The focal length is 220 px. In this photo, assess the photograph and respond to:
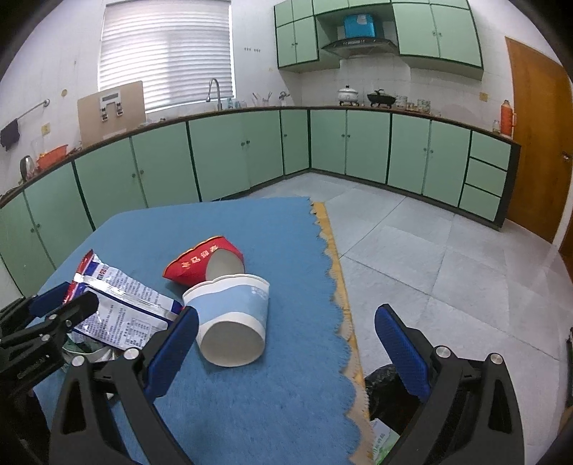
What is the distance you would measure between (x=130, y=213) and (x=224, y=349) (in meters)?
0.502

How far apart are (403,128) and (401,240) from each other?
41.87 inches

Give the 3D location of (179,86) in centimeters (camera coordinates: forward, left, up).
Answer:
(149.8, 101.7, 149.4)

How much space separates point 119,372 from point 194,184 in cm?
171.7

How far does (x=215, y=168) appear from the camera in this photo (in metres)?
1.621

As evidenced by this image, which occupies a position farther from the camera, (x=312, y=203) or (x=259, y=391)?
(x=312, y=203)

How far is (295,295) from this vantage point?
0.216m

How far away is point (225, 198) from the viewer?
183.0 centimetres

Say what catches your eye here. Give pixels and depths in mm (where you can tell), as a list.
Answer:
- black-lined trash bin (387, 393)
- light-blue paper cup (233, 315): 145 mm
- red paper cup (201, 261): 207 mm

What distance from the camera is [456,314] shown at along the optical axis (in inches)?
27.78

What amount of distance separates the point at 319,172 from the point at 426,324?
2049 mm

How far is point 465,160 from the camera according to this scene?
122.8 centimetres

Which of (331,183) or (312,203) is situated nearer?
(312,203)

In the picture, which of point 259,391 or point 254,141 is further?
point 254,141

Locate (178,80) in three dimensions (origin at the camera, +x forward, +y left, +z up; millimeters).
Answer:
(1459, 1029, 1542)

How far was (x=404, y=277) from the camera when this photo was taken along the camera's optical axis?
0.936m

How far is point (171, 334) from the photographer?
0.266 ft

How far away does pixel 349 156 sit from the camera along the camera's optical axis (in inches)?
80.05
